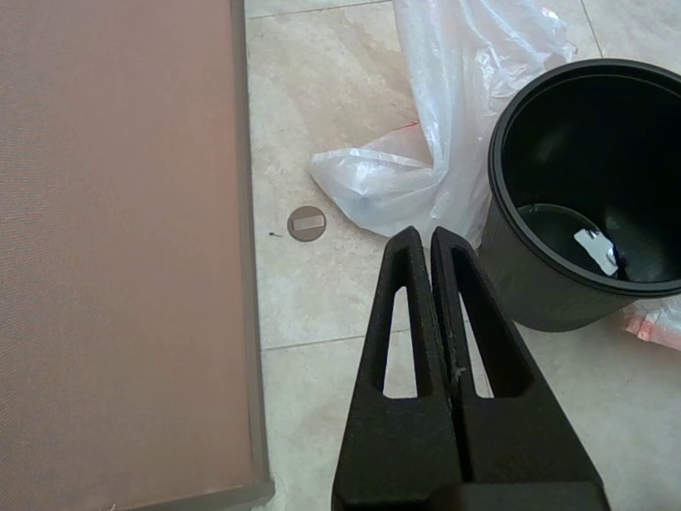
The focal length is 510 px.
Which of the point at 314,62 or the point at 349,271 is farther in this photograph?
the point at 314,62

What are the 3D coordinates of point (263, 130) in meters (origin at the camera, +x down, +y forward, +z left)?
(-0.203, 0.845, 0.125)

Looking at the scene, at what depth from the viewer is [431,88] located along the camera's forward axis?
1.765 feet

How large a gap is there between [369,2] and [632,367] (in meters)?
0.763

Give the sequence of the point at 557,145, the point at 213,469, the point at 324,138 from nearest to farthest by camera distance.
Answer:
1. the point at 213,469
2. the point at 557,145
3. the point at 324,138

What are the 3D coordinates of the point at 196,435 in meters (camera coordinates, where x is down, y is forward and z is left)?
(0.169, 0.485, 0.135)

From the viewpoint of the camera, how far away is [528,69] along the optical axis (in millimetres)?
544

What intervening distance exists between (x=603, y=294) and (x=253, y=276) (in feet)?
1.509

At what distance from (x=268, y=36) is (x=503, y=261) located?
25.03 inches

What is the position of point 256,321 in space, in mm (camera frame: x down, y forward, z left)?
(89, 696, 113)

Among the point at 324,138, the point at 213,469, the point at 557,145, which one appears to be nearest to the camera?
the point at 213,469

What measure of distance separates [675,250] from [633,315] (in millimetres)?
90

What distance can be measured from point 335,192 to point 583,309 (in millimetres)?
380

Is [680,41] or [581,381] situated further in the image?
[680,41]

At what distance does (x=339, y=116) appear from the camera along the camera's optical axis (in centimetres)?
85.0

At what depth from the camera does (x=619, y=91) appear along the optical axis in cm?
53.5

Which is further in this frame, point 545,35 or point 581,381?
point 581,381

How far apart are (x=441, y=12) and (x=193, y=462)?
19.11 inches

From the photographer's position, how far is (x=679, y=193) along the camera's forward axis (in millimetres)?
562

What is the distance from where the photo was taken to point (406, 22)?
0.505 meters

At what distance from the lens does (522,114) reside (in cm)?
50.8

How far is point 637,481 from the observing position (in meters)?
0.611

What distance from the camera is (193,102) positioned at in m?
0.639
